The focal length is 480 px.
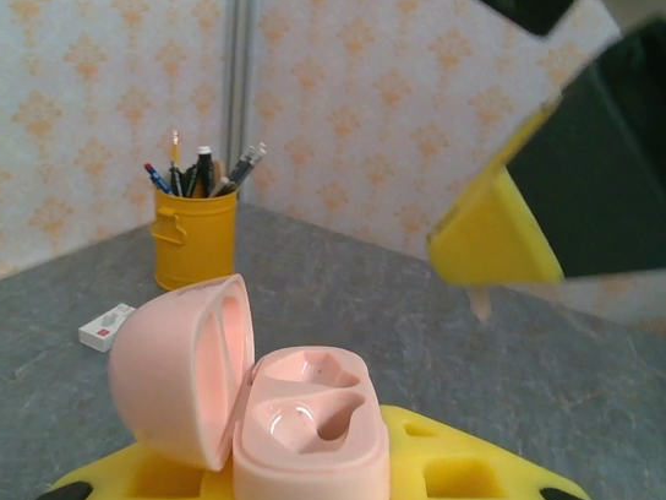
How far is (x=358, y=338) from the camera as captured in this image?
0.502 meters

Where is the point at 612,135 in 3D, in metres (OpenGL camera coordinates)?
(0.072, 0.030, -0.128)

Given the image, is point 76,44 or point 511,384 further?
point 76,44

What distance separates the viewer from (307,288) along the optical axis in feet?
1.909

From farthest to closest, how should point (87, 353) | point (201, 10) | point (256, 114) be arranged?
1. point (256, 114)
2. point (201, 10)
3. point (87, 353)

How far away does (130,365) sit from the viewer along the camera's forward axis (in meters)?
0.061

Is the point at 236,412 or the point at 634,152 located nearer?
the point at 236,412

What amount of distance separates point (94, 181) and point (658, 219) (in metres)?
0.644

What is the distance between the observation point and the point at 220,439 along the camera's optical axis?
0.214ft

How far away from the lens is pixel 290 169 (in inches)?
32.55

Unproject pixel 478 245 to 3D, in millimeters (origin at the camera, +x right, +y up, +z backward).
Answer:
(44, 1, -148)

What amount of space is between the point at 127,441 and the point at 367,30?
1.996 ft

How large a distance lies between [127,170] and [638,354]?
0.685 m

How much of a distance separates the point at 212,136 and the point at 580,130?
2.474 ft

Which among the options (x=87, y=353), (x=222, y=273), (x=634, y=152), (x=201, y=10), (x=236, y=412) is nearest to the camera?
(x=236, y=412)

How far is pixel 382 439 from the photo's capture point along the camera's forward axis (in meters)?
0.061

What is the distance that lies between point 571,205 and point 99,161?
0.627 m

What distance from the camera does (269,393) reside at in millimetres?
73

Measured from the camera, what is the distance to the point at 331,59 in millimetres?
732

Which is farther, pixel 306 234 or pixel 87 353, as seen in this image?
pixel 306 234

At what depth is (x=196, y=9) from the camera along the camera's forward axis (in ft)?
2.286

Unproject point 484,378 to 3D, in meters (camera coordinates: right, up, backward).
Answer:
(0.146, -0.124, -0.473)

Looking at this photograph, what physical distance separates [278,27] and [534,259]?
2.370 feet
